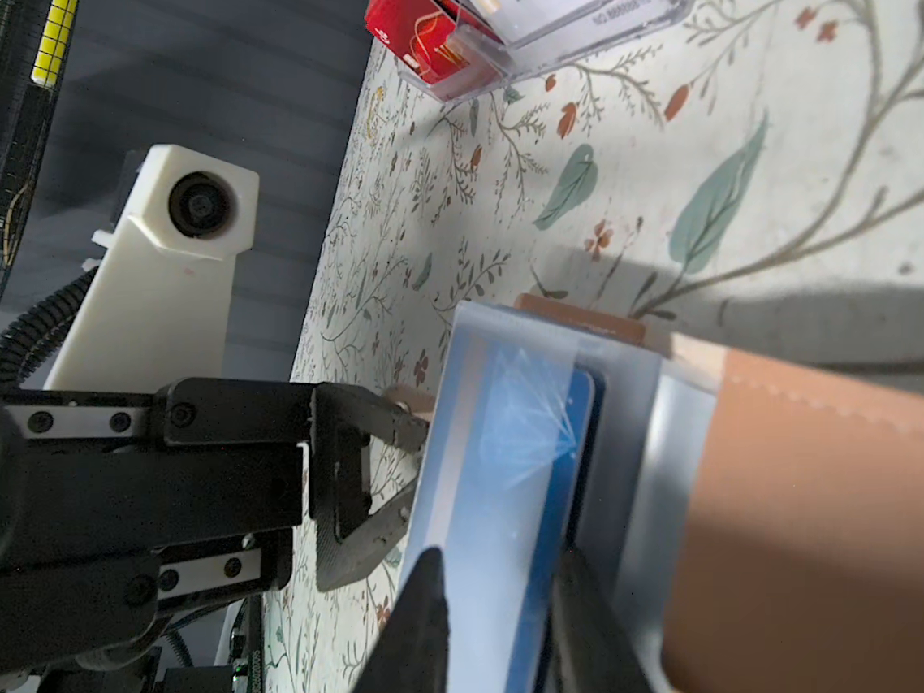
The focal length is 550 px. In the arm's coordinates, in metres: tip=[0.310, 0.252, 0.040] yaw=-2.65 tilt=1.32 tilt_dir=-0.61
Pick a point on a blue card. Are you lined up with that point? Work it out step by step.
Blue card: at (511, 468)
Where the gripper would land, going straight down: (528, 581)
Offset right in the image ~ -0.003 m
Offset up in the image ~ 0.019 m
Image right, in the arm's axes = (cos(yaw), sin(yaw)) = (cos(-2.65), sin(-2.65)) = (-0.882, -0.472)
Image up, in the arm's axes = (-sin(yaw), cos(yaw)) = (0.472, -0.882)
Move = offset right * image right + offset up * image up = -0.003 * (-0.882, -0.472) + 0.019 * (0.472, -0.882) = (0.012, -0.015) m
Target = tip + move = (0.310, 0.252) + (0.012, -0.015) = (0.322, 0.237) m
Distance to move = sqrt(0.012**2 + (-0.015)**2) = 0.019 m
Lined up (within 0.02 m)? 0.019 < 0.02, so yes
